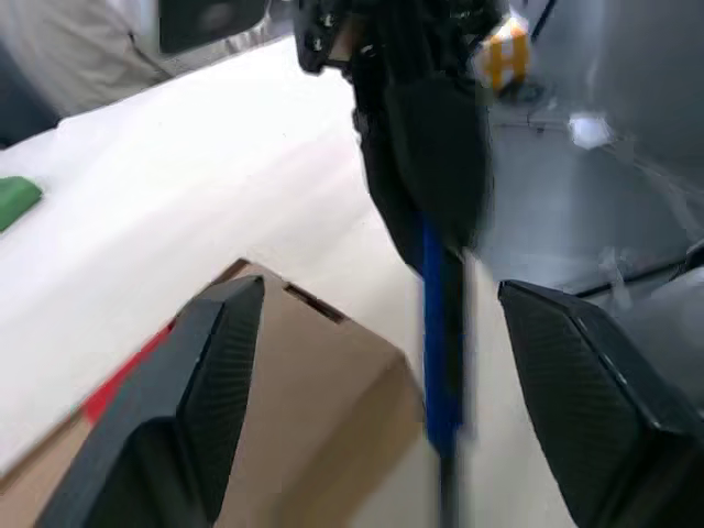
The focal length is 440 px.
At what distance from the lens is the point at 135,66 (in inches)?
33.91

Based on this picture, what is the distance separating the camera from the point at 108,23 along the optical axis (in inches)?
31.95

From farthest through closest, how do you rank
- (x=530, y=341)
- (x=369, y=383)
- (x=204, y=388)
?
(x=369, y=383) > (x=530, y=341) > (x=204, y=388)

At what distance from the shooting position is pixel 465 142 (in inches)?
4.55

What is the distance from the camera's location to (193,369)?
0.063m

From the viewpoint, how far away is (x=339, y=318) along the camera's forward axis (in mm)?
172

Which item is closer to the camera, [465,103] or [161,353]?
[161,353]

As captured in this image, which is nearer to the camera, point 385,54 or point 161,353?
point 161,353

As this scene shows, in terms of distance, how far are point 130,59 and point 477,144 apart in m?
0.954

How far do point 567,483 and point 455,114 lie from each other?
0.293ft

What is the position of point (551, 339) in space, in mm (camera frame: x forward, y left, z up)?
(79, -36, -13)

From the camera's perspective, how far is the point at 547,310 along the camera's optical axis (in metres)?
0.082

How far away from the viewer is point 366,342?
15.9 cm

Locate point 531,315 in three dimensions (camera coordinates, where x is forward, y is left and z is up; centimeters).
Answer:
(9.1, -3.8, -1.0)

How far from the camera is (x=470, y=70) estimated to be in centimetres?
12.1

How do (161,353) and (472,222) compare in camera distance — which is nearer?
(161,353)

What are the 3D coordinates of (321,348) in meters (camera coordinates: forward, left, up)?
(0.163, 0.011, -0.030)

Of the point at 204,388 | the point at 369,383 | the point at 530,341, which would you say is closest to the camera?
the point at 204,388

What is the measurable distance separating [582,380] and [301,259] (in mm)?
232

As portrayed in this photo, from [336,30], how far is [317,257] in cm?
16.7

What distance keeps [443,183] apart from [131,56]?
3.119 feet

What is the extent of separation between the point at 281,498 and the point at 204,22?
151 millimetres

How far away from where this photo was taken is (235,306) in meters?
0.083
